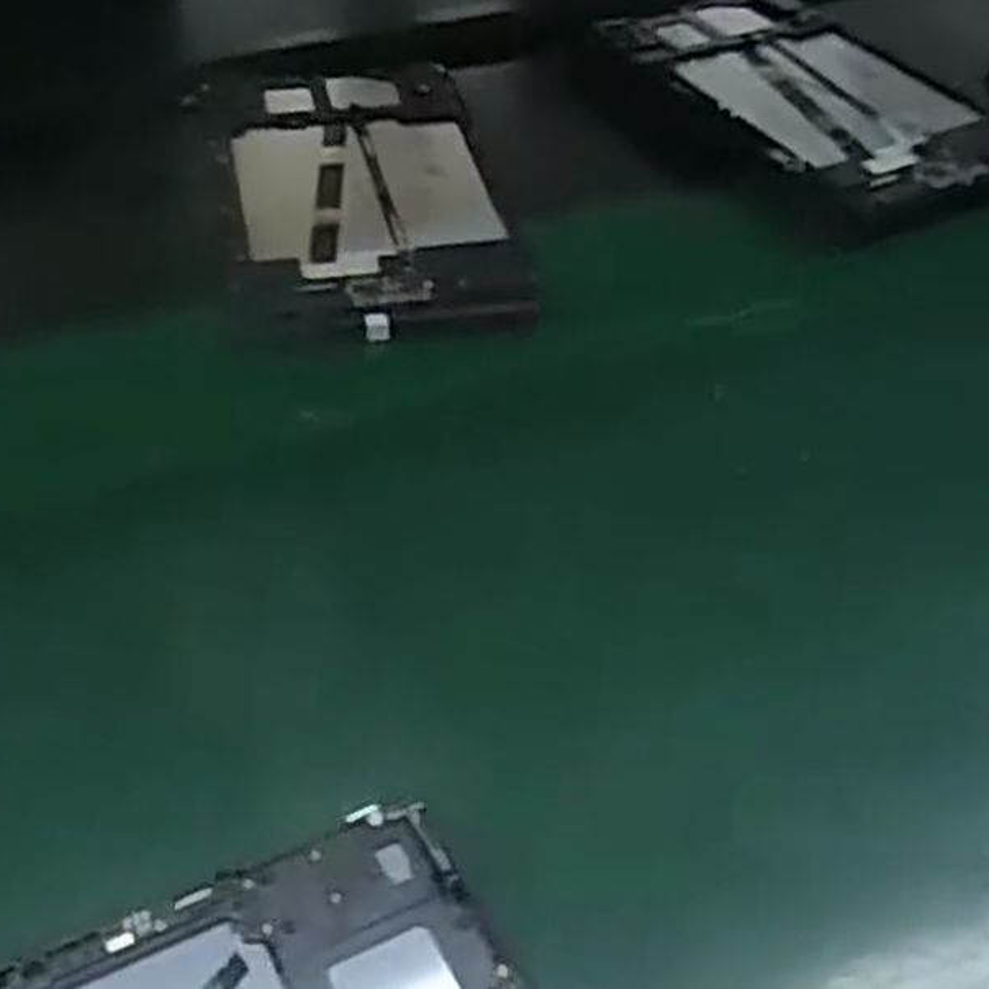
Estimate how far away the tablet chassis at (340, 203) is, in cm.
65.1
